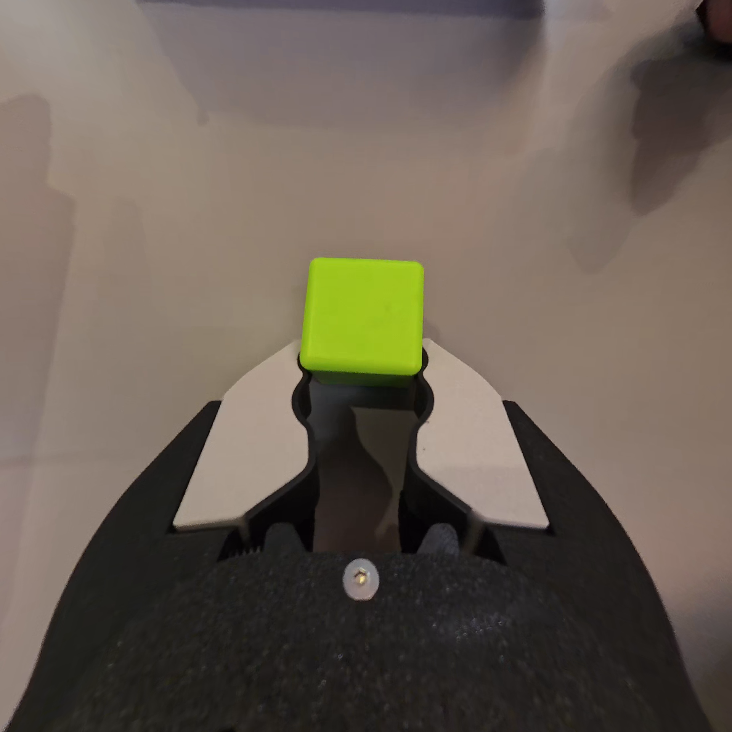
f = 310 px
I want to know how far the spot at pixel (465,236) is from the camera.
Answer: 0.156 m
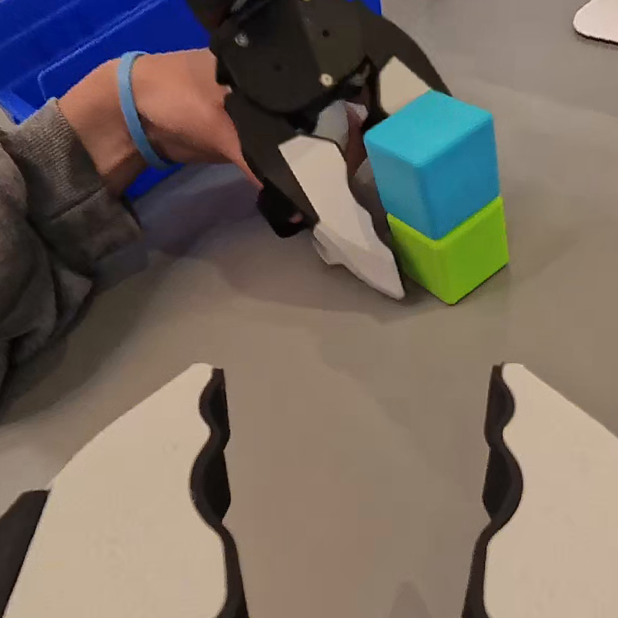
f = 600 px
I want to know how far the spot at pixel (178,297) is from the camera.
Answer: 0.392 m
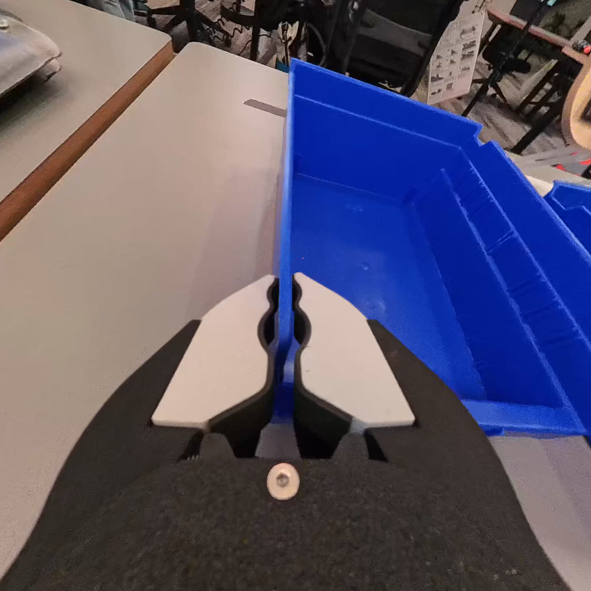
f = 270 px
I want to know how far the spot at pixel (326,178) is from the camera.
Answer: 0.329 m
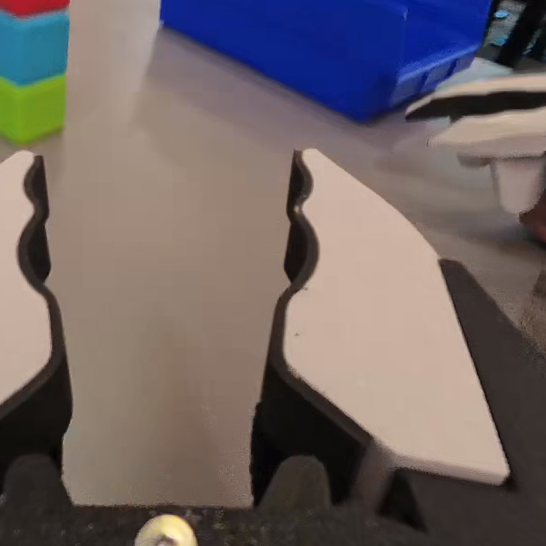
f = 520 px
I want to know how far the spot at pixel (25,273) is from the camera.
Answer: 0.081 m
